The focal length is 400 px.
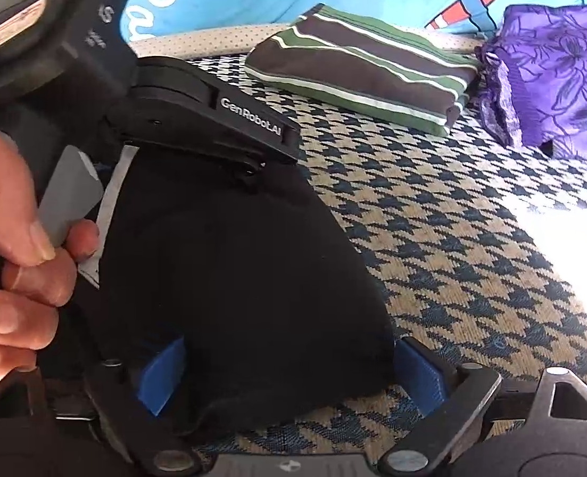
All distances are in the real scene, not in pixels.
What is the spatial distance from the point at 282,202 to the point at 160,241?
0.206ft

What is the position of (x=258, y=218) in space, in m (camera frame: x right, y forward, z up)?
(-0.016, 0.187, 0.009)

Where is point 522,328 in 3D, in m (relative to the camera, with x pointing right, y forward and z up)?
(0.108, 0.161, -0.041)

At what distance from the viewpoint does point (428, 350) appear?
0.113 m

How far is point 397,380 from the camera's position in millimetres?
132

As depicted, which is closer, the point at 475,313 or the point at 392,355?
the point at 392,355

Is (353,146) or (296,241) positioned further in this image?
(353,146)

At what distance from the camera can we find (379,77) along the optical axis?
30.6cm

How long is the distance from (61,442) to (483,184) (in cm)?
26.7

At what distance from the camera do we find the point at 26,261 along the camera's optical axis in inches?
3.90

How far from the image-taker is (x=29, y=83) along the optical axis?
0.087m

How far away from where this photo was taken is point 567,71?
0.264 metres

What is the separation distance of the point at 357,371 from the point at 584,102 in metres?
0.296

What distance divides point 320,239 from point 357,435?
3.27 inches

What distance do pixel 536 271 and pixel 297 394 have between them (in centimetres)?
14.7

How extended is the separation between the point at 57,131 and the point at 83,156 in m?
0.024

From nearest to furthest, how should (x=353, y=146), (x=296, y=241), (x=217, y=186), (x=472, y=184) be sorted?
1. (x=296, y=241)
2. (x=217, y=186)
3. (x=472, y=184)
4. (x=353, y=146)

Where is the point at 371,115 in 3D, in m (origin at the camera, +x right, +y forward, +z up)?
(0.065, 0.316, 0.103)

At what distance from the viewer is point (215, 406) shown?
126 mm

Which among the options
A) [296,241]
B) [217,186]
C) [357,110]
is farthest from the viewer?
[357,110]

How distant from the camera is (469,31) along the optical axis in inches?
19.52

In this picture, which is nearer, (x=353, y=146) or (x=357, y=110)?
(x=353, y=146)

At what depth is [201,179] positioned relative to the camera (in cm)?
20.0
